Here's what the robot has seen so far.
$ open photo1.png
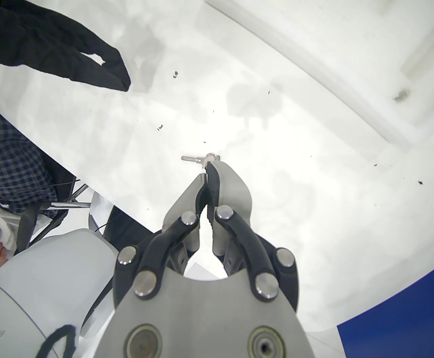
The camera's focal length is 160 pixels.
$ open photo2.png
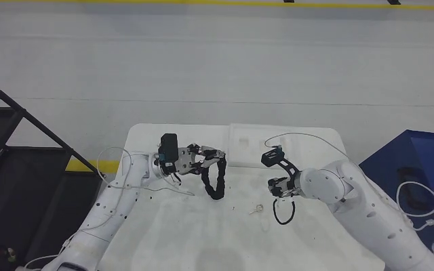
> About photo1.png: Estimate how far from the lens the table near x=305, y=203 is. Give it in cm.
25.6 cm
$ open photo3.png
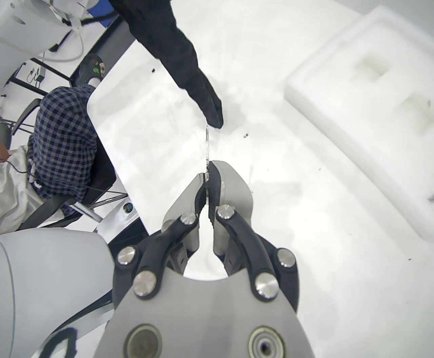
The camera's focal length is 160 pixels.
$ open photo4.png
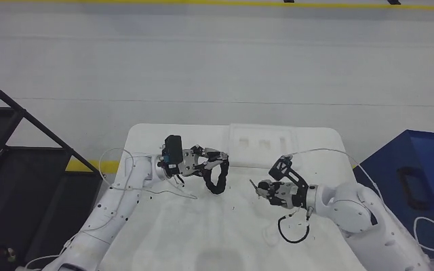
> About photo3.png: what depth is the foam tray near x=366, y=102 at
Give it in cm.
21.9 cm
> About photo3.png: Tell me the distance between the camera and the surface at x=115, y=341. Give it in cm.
4.5 cm
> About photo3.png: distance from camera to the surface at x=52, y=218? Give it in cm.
63.5 cm
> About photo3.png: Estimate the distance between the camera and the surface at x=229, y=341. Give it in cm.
4.5 cm
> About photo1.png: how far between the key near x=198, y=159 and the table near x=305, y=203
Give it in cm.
18.9 cm
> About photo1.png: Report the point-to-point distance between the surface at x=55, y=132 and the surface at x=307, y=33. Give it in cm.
47.5 cm
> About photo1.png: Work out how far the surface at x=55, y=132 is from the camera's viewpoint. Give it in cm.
33.0 cm
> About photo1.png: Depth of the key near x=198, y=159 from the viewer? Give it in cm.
27.3 cm
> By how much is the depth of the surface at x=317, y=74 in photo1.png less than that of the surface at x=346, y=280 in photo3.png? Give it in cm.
4.6 cm
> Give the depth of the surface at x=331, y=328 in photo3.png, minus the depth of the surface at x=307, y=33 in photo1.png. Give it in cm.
6.0 cm
